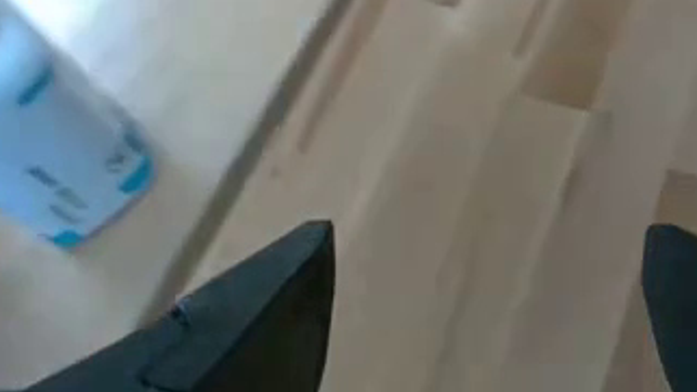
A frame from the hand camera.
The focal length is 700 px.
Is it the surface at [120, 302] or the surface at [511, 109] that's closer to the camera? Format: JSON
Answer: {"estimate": "surface at [120, 302]"}
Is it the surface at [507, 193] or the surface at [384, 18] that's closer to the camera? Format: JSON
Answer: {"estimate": "surface at [507, 193]"}
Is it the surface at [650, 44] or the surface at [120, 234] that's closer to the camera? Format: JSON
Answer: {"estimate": "surface at [120, 234]"}
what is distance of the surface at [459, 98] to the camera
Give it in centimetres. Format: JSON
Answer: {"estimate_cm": 37.0}
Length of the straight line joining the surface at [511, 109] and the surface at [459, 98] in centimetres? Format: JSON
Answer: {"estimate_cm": 2.9}
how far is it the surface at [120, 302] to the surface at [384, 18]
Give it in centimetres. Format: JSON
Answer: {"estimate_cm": 26.1}
